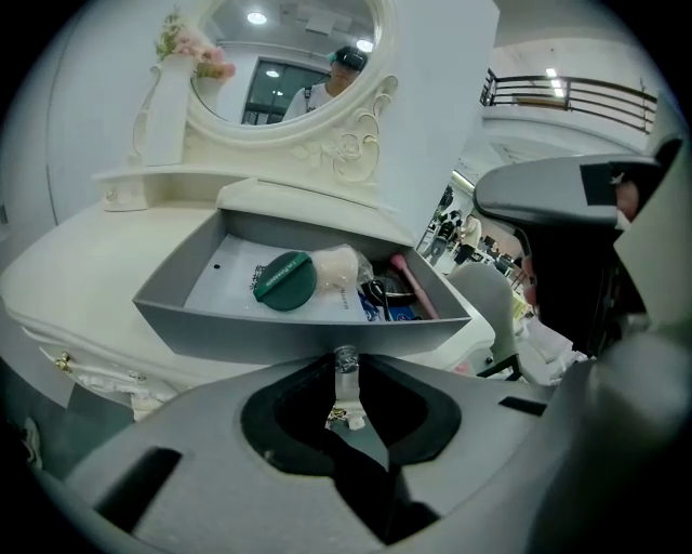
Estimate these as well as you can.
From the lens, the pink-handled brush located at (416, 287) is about 0.18 m away.
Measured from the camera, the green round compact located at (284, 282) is 0.14 m away.
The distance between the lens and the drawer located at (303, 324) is 0.10 m.
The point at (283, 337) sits 0.10 m from the camera.
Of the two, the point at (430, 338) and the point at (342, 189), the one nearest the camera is the point at (430, 338).
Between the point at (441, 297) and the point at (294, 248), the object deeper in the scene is the point at (294, 248).
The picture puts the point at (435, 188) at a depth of 0.50 m.
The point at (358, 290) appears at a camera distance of 0.17 m.
